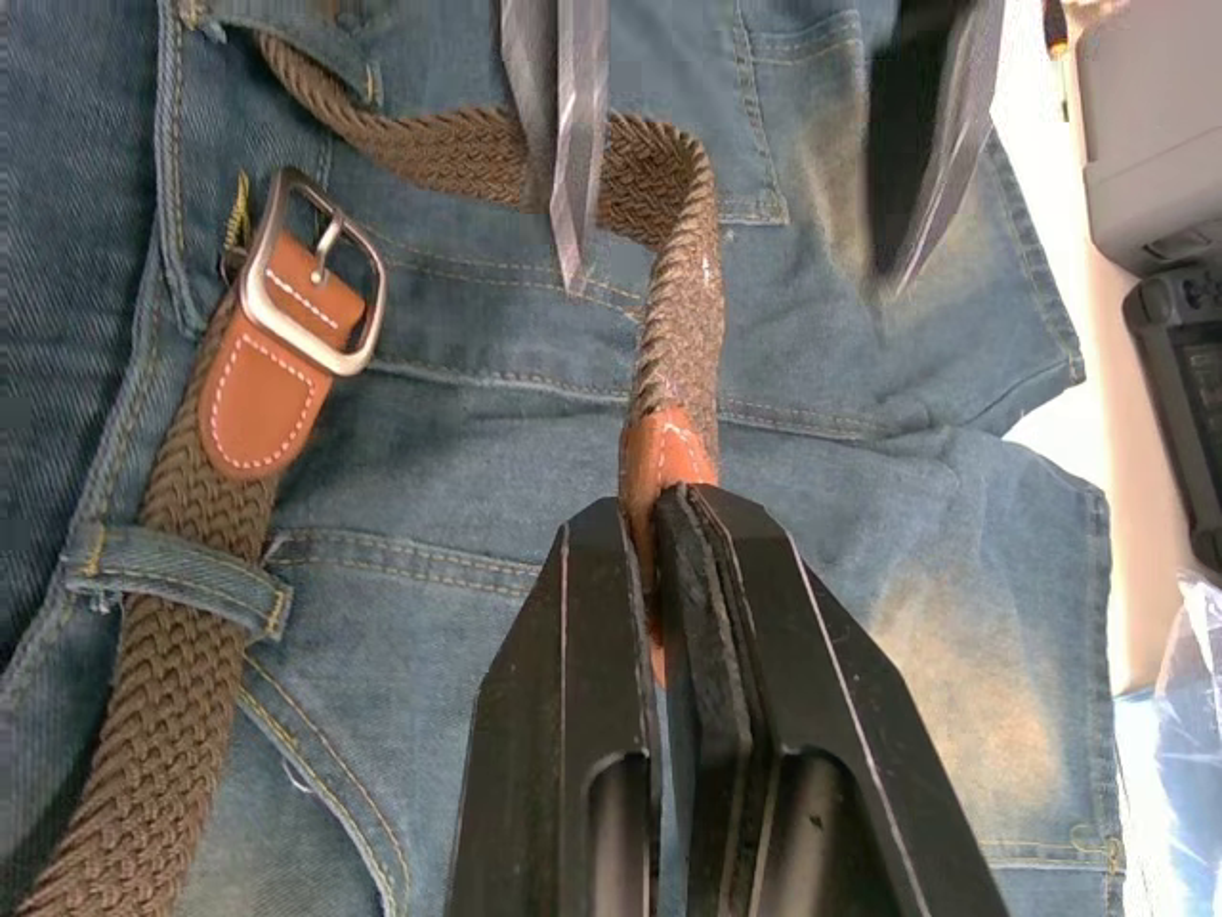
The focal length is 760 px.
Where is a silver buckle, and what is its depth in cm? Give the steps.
Pixel: (260, 310)
Endpoints: (253, 250), (385, 295)
Apparent span = √((385 - 253)² + (295 - 250)²) = 139 px
Actual span ≈ 3.5 cm
Depth = focal length · actual span / apparent span = 760 · 3.5 / 139 = 19.1 cm
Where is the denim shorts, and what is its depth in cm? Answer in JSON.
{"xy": [867, 405], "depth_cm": 32.8}
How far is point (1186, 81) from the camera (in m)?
0.472
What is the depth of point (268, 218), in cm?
18.2
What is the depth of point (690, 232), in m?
0.123
